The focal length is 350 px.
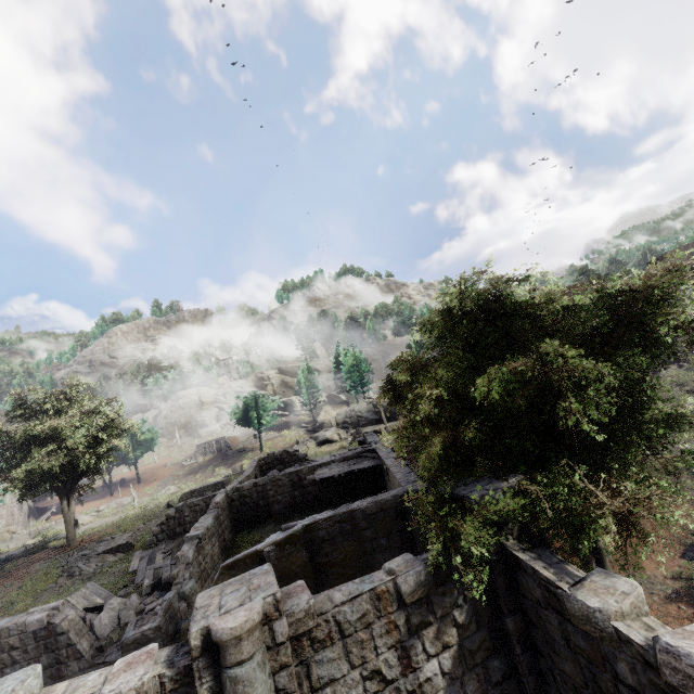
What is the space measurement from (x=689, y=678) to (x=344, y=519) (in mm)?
9229

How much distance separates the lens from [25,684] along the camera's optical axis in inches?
181

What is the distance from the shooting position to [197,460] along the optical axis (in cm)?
5422

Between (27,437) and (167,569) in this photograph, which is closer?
(167,569)

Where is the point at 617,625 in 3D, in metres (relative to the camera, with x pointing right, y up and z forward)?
(3.54, -3.64, 4.54)

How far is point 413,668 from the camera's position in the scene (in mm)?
5785

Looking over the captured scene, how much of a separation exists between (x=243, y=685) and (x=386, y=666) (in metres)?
2.39

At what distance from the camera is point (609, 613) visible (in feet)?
15.1

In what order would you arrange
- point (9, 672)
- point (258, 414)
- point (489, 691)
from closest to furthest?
point (489, 691) < point (9, 672) < point (258, 414)

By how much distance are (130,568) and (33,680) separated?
16.3m

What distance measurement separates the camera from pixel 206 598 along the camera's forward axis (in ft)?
18.8

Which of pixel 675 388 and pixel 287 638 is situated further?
pixel 675 388

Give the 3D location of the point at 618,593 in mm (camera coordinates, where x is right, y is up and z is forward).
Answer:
(3767, -3421, 4812)

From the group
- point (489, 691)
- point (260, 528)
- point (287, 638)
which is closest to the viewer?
point (287, 638)

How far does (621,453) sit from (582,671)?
12.8ft

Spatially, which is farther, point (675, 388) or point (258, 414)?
point (258, 414)

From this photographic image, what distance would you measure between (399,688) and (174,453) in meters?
73.0

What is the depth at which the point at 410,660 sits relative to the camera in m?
5.80

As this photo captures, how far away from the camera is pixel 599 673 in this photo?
4863mm

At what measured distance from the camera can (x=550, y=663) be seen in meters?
5.71

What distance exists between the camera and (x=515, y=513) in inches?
253

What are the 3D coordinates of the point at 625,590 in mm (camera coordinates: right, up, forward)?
(3879, -3395, 4840)

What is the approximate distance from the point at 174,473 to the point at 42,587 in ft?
118
